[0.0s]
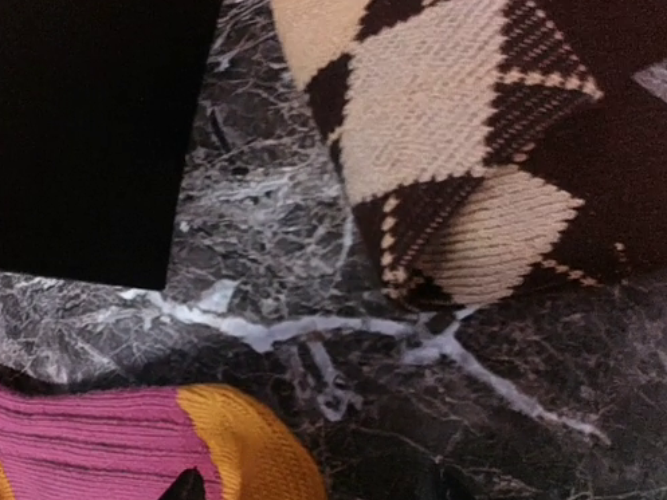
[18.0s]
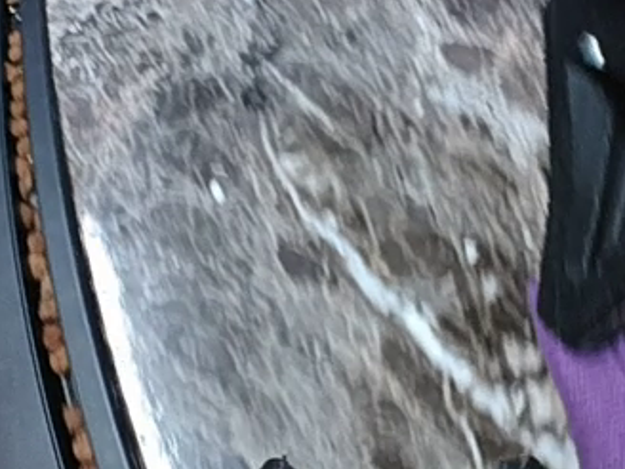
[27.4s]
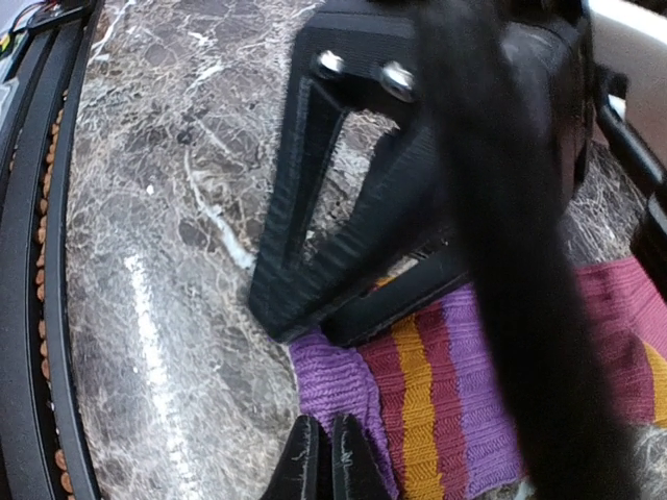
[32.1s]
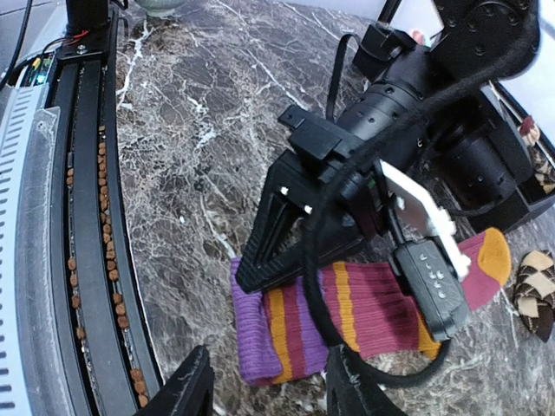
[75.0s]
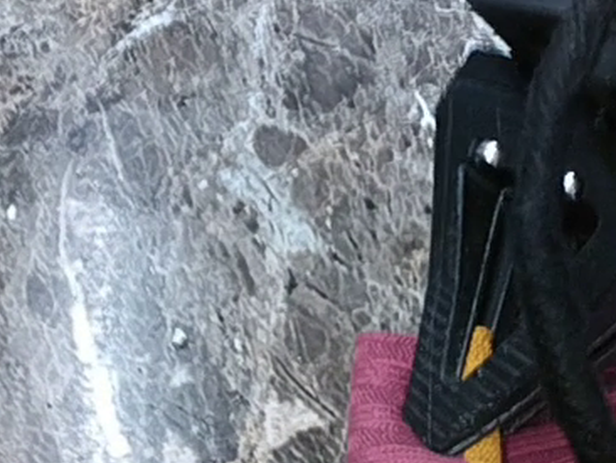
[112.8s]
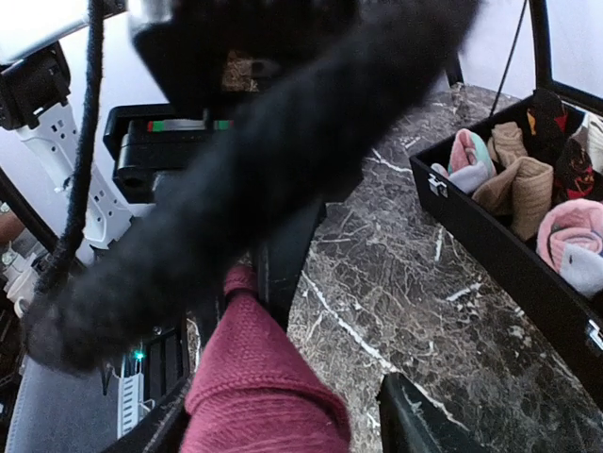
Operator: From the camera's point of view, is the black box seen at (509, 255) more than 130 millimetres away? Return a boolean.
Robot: true
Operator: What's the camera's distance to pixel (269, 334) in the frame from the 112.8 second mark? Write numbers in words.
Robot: eighty-six millimetres
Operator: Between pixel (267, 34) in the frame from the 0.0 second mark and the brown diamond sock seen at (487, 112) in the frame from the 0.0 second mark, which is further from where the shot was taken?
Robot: pixel (267, 34) in the frame from the 0.0 second mark
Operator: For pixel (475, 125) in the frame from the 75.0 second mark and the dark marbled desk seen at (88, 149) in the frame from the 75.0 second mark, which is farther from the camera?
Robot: the dark marbled desk seen at (88, 149) in the frame from the 75.0 second mark
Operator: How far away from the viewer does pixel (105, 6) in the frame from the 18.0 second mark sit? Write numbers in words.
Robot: two hundred sixteen millimetres
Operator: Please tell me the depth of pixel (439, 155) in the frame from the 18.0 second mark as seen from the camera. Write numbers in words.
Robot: one hundred eighty-one millimetres
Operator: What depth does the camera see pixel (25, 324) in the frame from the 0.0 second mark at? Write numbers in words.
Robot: one hundred fifty-one millimetres
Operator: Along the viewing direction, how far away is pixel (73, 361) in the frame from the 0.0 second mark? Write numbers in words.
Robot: one hundred thirty-nine millimetres
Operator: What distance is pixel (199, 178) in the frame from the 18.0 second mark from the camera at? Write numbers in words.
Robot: one hundred eighty-three millimetres
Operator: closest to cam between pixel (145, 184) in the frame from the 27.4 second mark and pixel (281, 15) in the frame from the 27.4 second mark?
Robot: pixel (145, 184) in the frame from the 27.4 second mark
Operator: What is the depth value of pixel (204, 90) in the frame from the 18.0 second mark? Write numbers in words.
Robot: one hundred ninety-six millimetres
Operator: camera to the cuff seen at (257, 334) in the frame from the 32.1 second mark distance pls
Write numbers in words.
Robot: one hundred sixty millimetres
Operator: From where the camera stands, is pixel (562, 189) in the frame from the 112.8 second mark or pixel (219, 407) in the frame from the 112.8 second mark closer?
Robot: pixel (219, 407) in the frame from the 112.8 second mark
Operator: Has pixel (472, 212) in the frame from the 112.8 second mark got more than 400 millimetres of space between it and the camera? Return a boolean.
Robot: false
